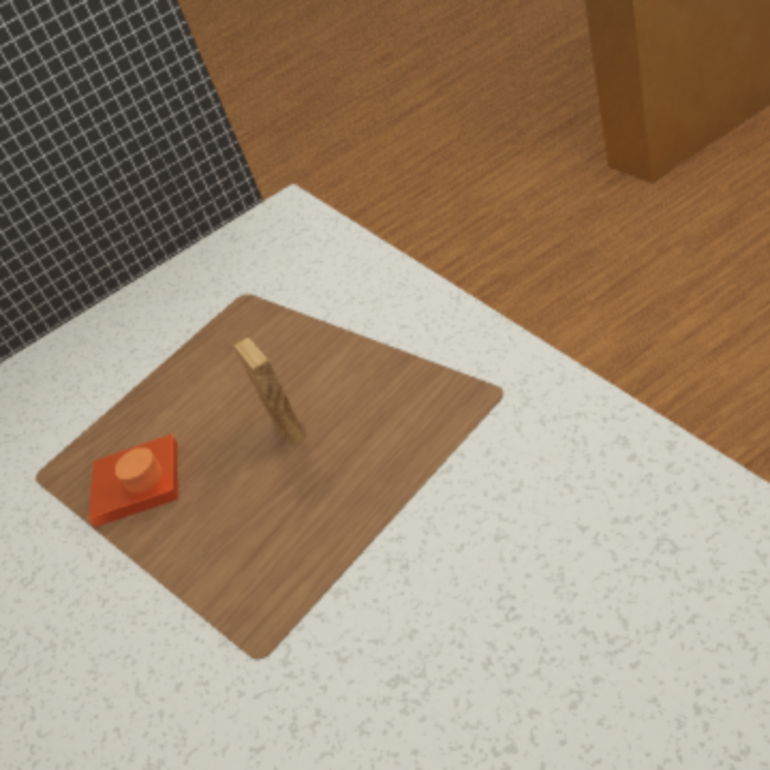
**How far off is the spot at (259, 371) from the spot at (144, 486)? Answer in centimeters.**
13.5 centimetres.

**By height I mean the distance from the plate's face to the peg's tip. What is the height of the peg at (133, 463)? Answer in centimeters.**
1.7 centimetres.

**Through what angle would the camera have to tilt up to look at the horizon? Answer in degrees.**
41°.

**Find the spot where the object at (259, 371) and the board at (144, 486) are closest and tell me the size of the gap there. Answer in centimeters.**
8.3 centimetres.

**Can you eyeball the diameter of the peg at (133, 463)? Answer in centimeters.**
3.2 centimetres.

